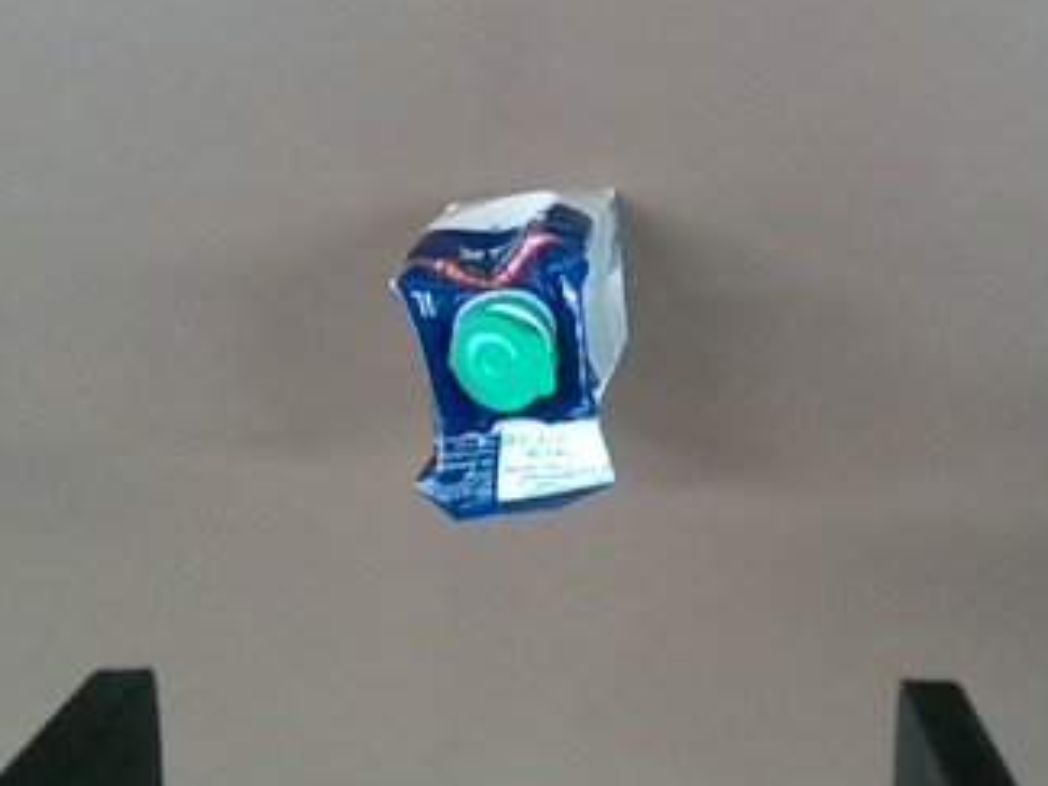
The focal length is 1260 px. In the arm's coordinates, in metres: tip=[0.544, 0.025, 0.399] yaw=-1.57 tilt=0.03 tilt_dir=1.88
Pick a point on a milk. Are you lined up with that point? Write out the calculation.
Milk: at (512, 350)
Spot straight below the gripper: (600, 372)
Error right in the picture ≈ -0.024 m
Error up in the picture ≈ 0.009 m
Picture right, in the arm's axes = (cos(yaw), sin(yaw)) = (cos(-1.57), sin(-1.57)) = (0.001, -1.000)
Picture up, in the arm's axes = (-sin(yaw), cos(yaw)) = (1.000, 0.001)
Move = error right × picture right + error up × picture up = -0.024 × (0.001, -1.000) + 0.009 × (1.000, 0.001) = (0.009, 0.024) m
New position = tip + move = (0.544, 0.025) + (0.009, 0.024) = (0.553, 0.049) m
Distance to move = √(0.009² + 0.024²) = 0.026 m
Lined up (within 0.02 m)? 0.026 ≥ 0.02, so no
